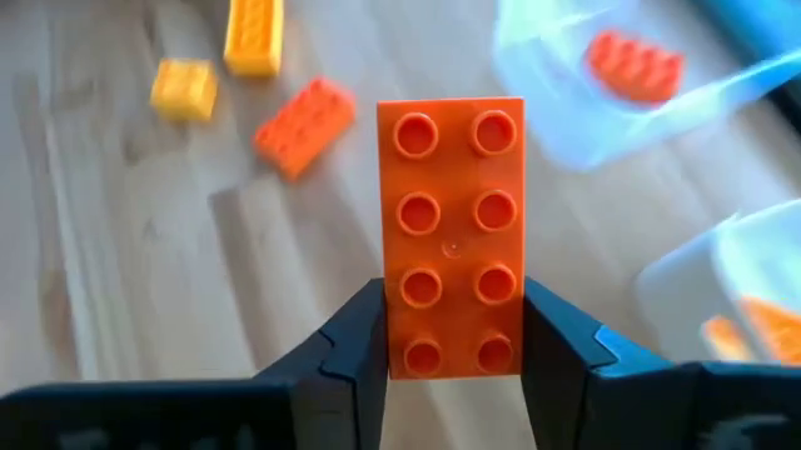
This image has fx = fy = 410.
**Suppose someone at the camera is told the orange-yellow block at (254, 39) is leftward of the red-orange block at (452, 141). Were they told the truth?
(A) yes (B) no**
(A) yes

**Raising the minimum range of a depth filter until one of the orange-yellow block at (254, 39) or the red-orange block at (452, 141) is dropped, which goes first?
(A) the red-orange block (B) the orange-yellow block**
(A) the red-orange block

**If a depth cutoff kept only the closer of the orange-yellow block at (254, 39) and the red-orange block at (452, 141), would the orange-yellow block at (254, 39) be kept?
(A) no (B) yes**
(A) no

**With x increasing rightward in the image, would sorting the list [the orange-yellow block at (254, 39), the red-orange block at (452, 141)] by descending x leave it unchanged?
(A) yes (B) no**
(B) no

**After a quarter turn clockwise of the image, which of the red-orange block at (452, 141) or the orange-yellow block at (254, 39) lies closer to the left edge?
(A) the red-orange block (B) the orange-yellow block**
(A) the red-orange block

